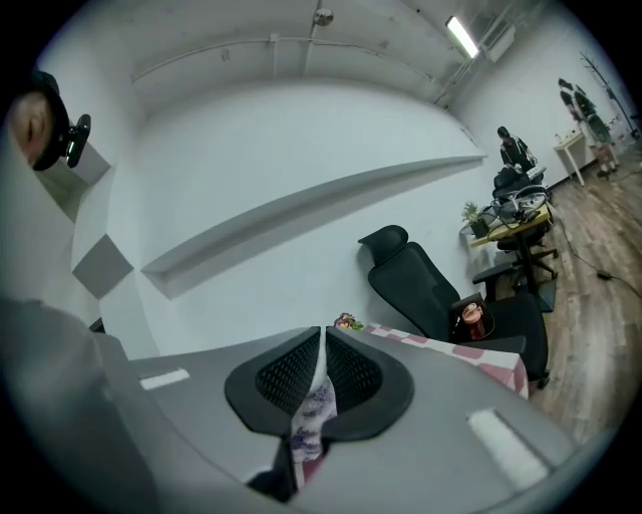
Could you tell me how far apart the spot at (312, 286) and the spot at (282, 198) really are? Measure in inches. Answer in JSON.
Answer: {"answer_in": 17.6}
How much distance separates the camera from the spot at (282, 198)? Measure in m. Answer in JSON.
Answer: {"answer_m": 0.664}
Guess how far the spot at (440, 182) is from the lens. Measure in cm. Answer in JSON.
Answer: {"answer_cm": 124.4}
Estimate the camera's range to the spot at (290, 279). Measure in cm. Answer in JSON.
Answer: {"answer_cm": 72.7}
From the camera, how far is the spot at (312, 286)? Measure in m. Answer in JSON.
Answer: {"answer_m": 0.739}
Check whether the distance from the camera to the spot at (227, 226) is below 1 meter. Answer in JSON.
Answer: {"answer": true}
